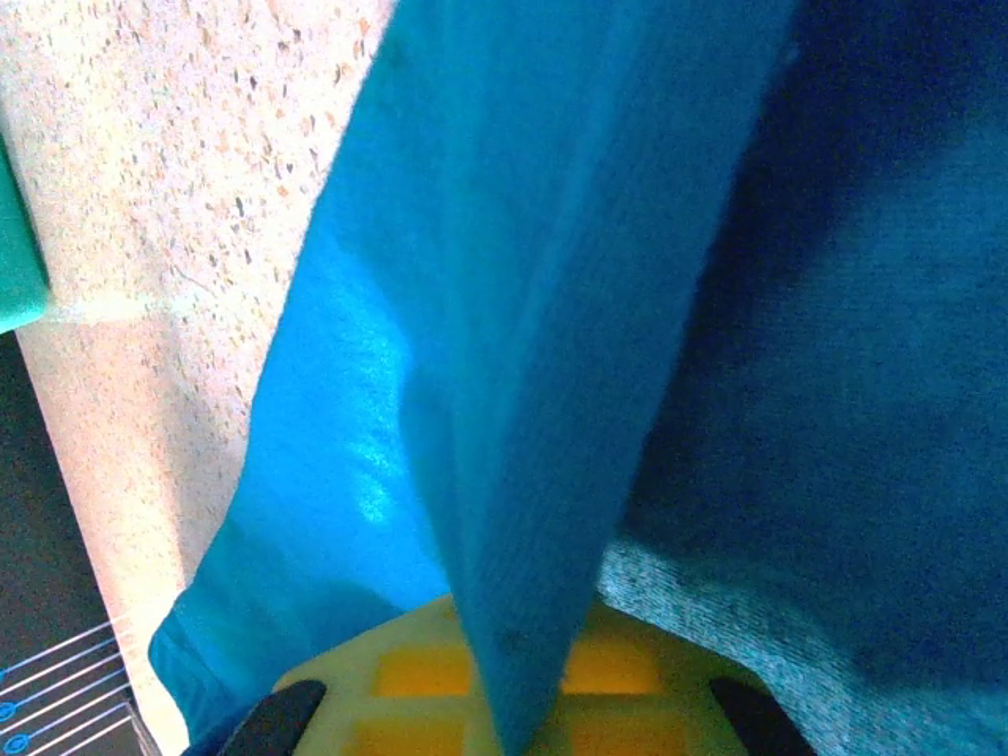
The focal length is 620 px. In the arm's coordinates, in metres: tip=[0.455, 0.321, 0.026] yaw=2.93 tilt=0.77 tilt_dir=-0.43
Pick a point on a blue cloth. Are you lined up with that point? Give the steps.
Blue cloth: pixel (586, 200)
Where the gripper would land if lowered straight down: (565, 578)
Gap right in the image ≈ 0.012 m
Gap up in the image ≈ 0.060 m
Image right, in the arm's axes = (cos(yaw), sin(yaw)) = (cos(2.93), sin(2.93)) = (-0.978, 0.210)
Image up, in the arm's axes = (-sin(yaw), cos(yaw)) = (-0.210, -0.978)
Move = gap right · image right + gap up · image up = 0.012 · (-0.978, 0.210) + 0.060 · (-0.210, -0.978) = (-0.024, -0.056) m
Target = tip + move = (0.455, 0.321) + (-0.024, -0.056) = (0.431, 0.265) m
Length of the move = √((-0.024)² + (-0.056)²) = 0.061 m
Lined up (within 0.02 m)? 0.061 ≥ 0.02, so no
